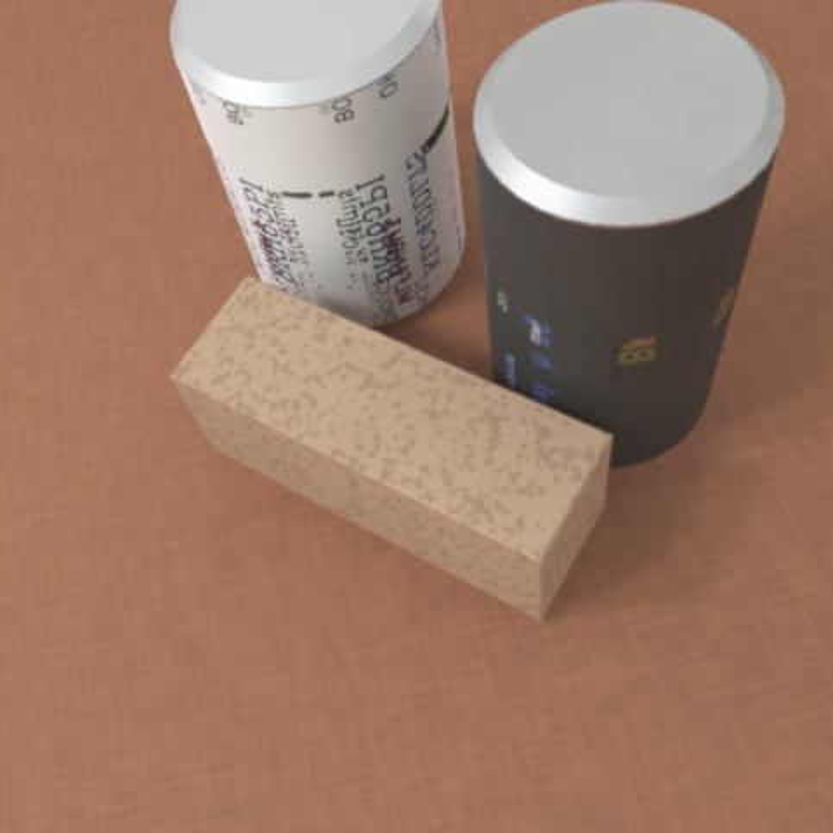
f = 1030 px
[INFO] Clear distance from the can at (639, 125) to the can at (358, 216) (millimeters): 28
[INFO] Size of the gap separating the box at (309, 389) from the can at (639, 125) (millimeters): 6
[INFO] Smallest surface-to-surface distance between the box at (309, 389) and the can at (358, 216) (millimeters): 14
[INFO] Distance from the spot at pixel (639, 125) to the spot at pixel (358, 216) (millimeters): 99
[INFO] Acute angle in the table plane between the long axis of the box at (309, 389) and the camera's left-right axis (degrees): 31
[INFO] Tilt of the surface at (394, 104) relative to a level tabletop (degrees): 90
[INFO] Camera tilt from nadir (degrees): 30
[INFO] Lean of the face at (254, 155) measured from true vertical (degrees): 0
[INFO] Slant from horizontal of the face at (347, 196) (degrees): 90
